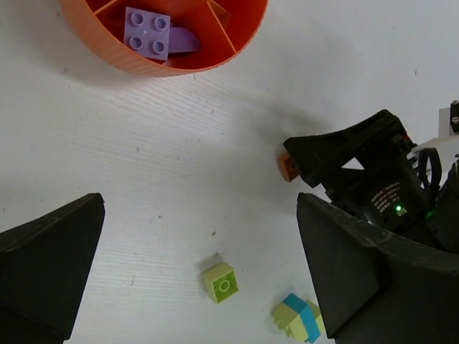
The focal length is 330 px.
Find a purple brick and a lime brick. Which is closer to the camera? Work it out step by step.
Purple brick: at (147, 32), depth ≈ 22.5 cm
Lime brick: at (222, 281), depth ≈ 36.2 cm
Comparison: 22.5 < 36.2
Answer: purple brick
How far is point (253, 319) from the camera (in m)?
0.423
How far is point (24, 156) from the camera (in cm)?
26.7
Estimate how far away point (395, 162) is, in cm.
29.2
